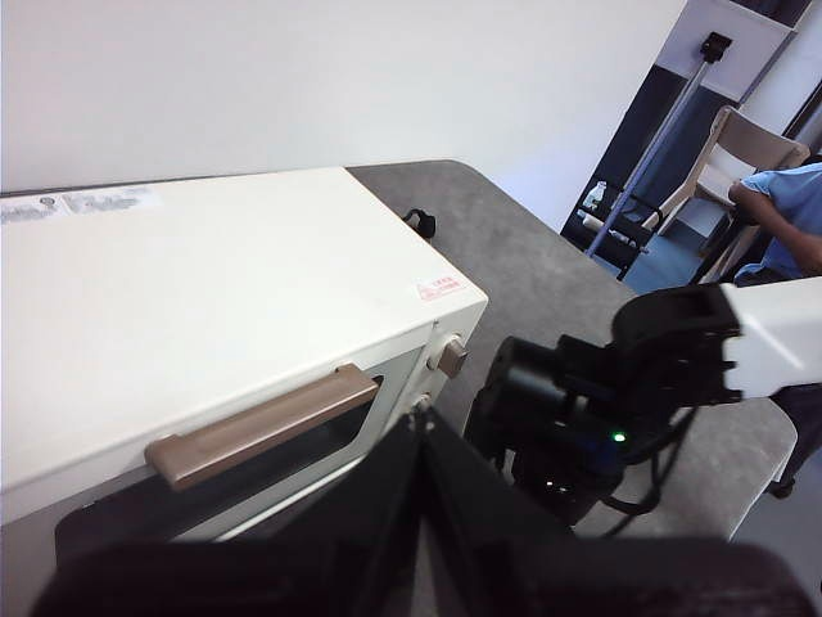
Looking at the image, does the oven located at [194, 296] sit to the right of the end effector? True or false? false
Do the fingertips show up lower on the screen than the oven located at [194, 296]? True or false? true
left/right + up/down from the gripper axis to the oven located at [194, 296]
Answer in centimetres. left 14.0, then down 4.7
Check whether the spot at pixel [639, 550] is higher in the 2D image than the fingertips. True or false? false
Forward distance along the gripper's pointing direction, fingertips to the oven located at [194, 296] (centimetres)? 23.4
